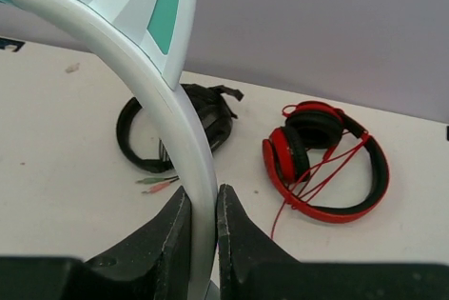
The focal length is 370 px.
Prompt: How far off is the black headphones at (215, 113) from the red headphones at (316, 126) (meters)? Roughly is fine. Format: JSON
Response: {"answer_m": 0.15}

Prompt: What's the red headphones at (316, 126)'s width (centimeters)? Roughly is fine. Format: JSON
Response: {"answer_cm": 18}

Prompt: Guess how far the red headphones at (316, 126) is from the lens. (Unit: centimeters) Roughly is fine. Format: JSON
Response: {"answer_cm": 55}

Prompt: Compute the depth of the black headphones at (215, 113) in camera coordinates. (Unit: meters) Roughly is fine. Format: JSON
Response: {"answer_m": 0.58}

